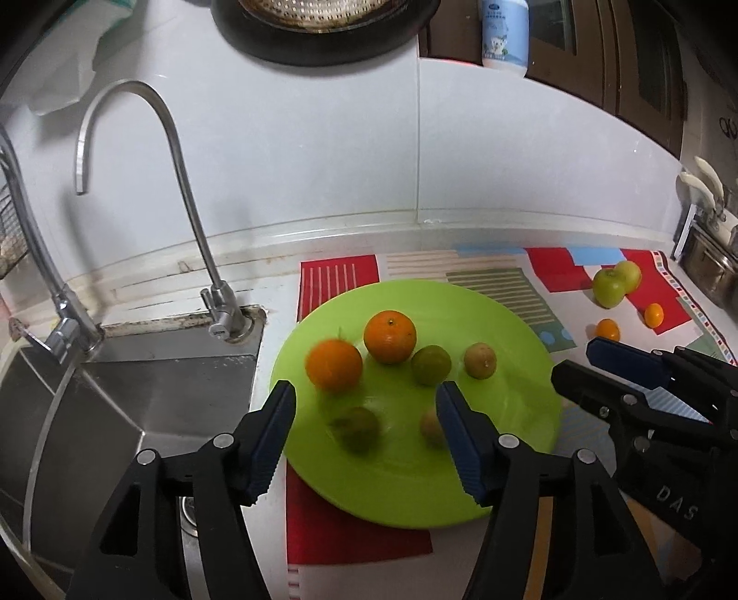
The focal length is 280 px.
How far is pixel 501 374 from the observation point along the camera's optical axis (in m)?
0.21

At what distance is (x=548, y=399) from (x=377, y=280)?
206 millimetres

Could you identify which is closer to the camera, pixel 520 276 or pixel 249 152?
pixel 249 152

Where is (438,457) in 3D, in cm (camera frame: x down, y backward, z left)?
(9.3, -16.2, -4.7)

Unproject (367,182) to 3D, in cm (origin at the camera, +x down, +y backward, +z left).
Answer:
(-14.8, -29.4, -0.2)

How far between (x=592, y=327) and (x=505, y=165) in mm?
218

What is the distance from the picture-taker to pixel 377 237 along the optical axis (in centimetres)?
32.5

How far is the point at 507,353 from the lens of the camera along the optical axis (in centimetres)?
21.5

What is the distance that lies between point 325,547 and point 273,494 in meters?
0.05

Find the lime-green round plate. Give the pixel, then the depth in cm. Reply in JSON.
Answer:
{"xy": [516, 350], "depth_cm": 21.3}

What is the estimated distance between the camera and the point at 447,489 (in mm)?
139

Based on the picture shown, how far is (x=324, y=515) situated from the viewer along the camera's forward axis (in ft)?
0.44

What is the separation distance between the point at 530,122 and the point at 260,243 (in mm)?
369

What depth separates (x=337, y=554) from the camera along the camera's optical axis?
0.384 feet

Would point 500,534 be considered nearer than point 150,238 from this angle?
Yes

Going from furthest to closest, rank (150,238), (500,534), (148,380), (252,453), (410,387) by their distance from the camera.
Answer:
(150,238)
(148,380)
(410,387)
(252,453)
(500,534)

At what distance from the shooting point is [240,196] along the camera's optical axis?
0.28 metres

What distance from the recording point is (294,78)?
0.669 ft
